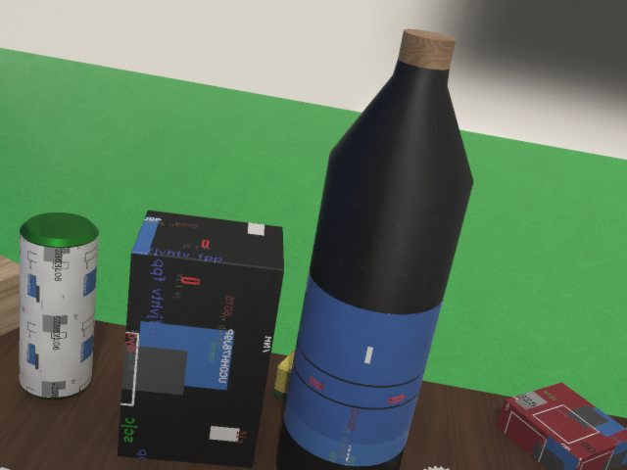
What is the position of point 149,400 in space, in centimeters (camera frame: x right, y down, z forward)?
(-11.0, 11.1, 50.4)

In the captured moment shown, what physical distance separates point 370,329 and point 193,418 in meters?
0.148

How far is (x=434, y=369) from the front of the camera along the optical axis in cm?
219.0

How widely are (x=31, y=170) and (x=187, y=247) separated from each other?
9.274ft

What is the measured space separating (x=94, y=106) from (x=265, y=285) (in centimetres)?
381.5

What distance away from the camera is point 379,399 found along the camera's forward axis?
47.2 cm

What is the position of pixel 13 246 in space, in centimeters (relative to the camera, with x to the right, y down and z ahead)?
(-98.2, 3.7, 246.7)

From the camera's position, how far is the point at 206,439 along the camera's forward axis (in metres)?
0.519

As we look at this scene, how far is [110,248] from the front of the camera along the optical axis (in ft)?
8.412

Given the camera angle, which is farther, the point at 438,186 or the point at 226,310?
the point at 226,310

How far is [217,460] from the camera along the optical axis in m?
0.528

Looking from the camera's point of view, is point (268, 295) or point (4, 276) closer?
point (268, 295)

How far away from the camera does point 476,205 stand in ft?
11.690

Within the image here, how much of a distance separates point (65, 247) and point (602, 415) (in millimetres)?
439

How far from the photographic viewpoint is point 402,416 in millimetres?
490

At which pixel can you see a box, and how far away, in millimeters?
(199, 338), 486 millimeters

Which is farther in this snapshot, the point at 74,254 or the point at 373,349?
the point at 74,254

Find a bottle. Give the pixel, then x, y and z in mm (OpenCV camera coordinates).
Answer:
(378,269), at (38, 20, 435)

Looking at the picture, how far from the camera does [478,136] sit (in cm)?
475.8
